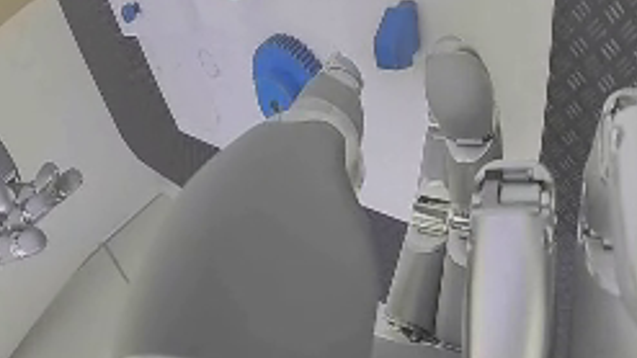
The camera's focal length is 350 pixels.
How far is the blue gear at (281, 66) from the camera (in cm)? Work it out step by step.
True size ≈ 4.0 cm
Edge pixels: (258, 96), (300, 44)
Size in pixels = √((300 - 258)² + (96 - 44)²) = 67 px
Depth = focal length × true size / size in pixels = 350 × 4.0 / 67 = 20.9 cm
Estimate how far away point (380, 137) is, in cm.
19.4
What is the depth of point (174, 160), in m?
0.47
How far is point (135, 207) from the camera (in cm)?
152.2
